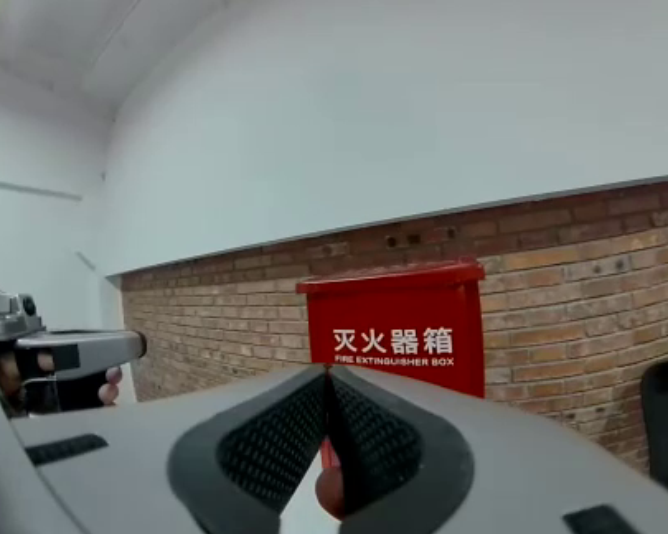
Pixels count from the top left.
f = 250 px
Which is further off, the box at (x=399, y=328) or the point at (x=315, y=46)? the point at (x=315, y=46)
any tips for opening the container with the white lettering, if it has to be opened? Lift the overhanging lid gently by its front edge and keep the body steady.
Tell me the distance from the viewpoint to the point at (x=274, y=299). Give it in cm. about 108.5 centimetres
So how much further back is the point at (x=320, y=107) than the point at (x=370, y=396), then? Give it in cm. about 71.4 centimetres
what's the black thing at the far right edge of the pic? looks like part of a black chair
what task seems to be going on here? Someone seems to be using hand-held grippers near a wall, but the exact task isn't clear.
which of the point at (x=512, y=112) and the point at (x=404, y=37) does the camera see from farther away the point at (x=404, y=37)
